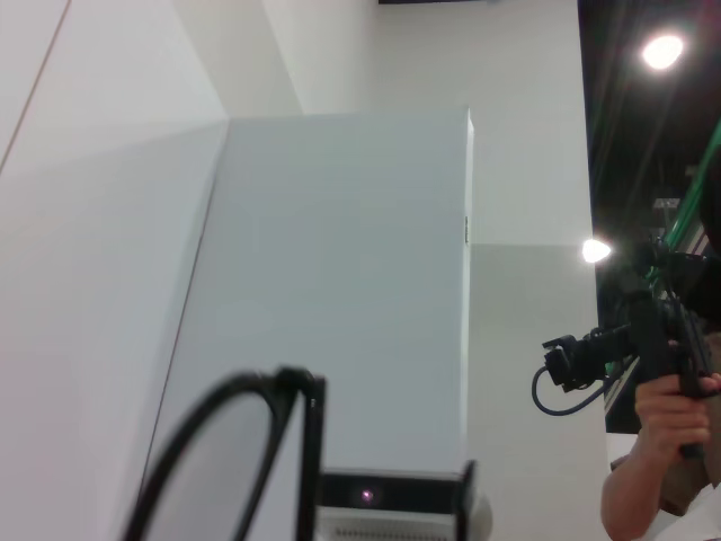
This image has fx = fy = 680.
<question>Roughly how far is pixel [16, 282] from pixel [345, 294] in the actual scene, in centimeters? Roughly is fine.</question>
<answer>Approx. 40 cm</answer>
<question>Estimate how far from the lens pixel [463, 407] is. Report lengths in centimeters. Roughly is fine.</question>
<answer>Approx. 80 cm</answer>
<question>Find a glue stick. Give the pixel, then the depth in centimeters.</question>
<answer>I can't answer that: there isn't a glue stick in the photo.</answer>
